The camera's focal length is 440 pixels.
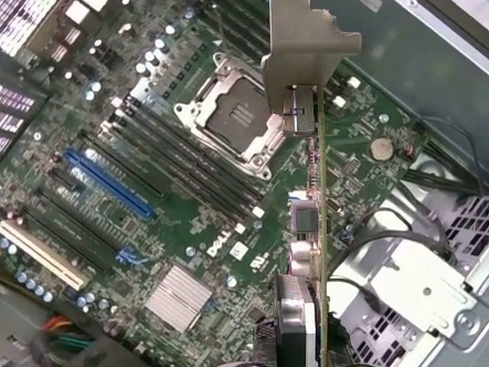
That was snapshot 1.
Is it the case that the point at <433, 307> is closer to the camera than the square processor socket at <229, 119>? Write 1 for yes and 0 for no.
1
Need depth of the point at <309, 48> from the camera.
0.126 m
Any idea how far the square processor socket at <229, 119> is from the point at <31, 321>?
0.233 m
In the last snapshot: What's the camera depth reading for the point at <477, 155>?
0.351 m
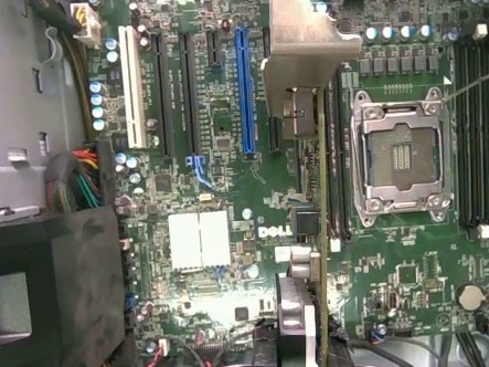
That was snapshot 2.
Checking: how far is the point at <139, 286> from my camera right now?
0.339 m
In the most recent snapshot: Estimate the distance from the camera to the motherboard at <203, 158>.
0.332 m
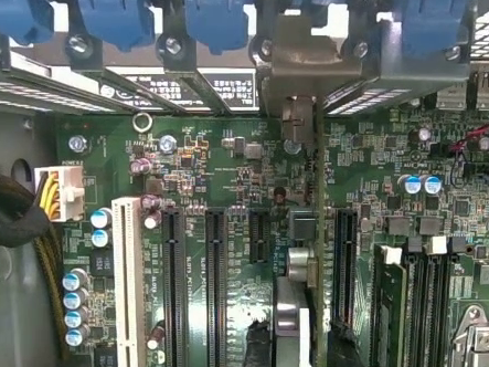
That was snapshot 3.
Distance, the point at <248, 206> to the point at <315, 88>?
0.103 m
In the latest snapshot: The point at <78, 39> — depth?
0.096 m
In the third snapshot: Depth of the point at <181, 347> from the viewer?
0.213 m
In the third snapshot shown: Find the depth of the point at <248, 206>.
0.208 m
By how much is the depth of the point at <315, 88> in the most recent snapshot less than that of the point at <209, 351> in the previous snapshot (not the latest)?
0.225 m
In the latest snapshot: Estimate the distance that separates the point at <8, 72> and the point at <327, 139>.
0.137 m
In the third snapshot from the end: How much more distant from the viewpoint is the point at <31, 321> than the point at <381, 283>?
0.067 m
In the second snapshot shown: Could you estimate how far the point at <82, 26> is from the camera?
0.308 m
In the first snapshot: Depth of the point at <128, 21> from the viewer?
0.391 m
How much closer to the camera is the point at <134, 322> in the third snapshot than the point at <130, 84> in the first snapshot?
0.186 m
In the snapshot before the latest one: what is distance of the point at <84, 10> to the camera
0.310 m
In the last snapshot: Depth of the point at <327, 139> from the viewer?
0.204 m
